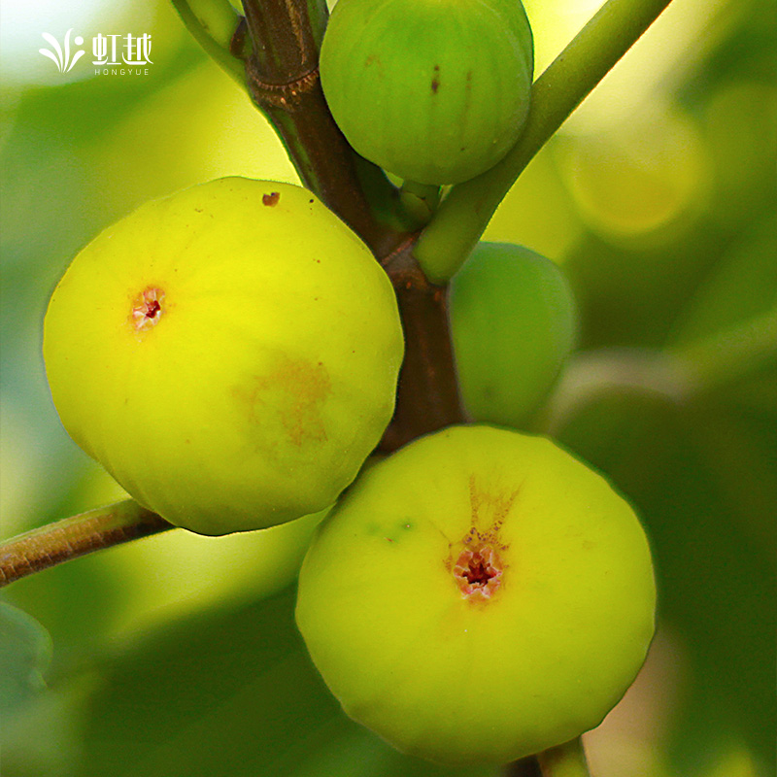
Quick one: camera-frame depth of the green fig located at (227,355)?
18.2 centimetres
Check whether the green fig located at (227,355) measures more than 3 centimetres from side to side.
yes
